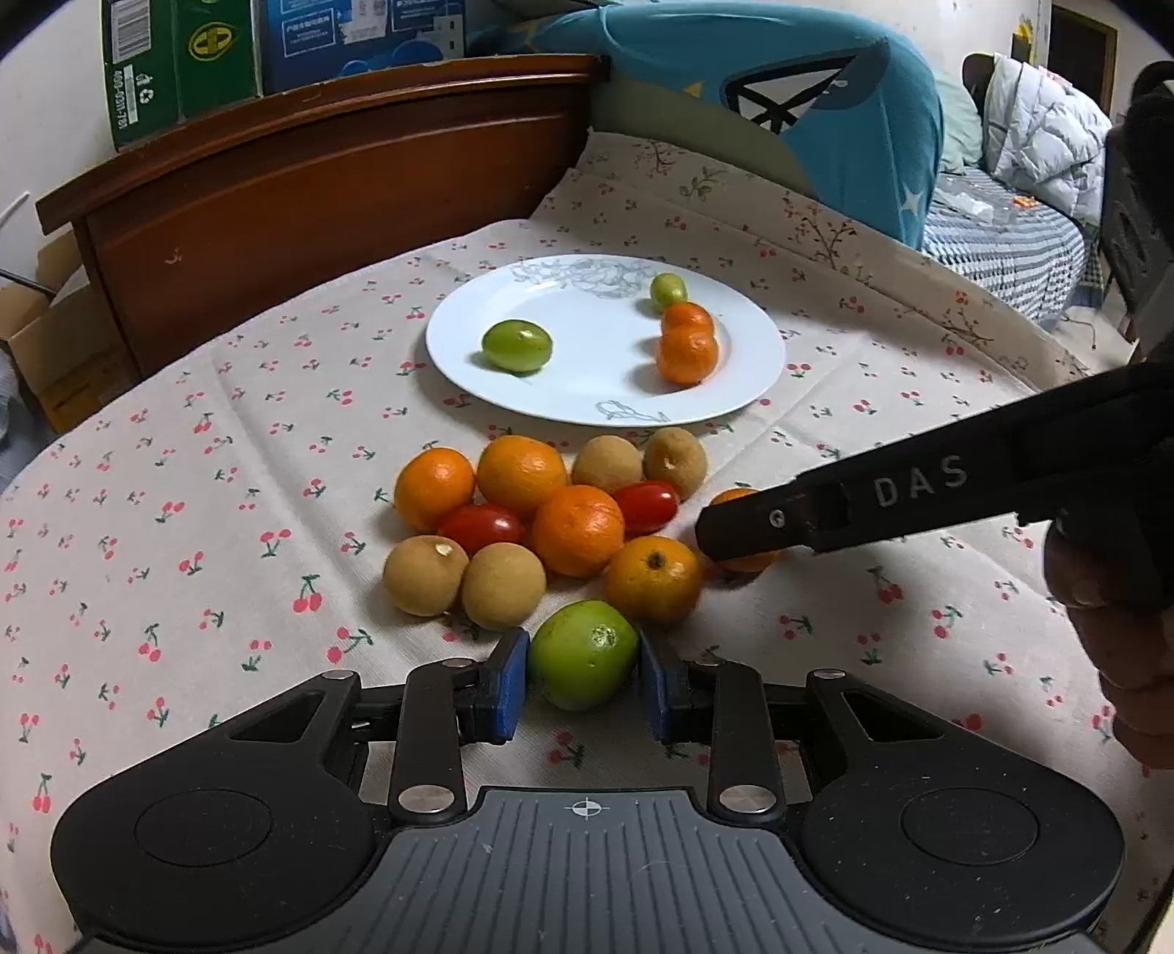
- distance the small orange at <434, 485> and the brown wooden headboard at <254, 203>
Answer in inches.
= 12.4
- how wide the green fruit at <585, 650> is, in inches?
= 1.2
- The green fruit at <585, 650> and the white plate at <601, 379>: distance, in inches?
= 6.7
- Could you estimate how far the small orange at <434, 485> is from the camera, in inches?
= 7.6
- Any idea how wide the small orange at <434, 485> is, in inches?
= 1.3
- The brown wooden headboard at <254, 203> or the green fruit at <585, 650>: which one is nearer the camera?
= green fruit
